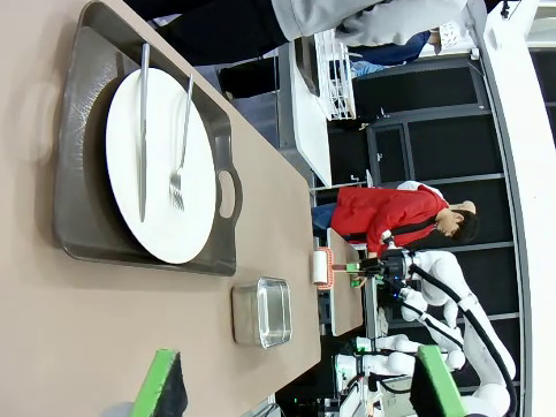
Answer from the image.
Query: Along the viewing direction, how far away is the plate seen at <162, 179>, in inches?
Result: 20.8 inches
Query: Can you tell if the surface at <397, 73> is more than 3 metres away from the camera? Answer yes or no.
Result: yes
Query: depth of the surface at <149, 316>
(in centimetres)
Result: 48.2 centimetres
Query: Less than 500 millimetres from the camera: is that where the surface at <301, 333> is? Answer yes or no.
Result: no
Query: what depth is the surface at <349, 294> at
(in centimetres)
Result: 263.1 centimetres
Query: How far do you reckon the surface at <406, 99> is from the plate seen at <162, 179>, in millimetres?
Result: 4608 millimetres
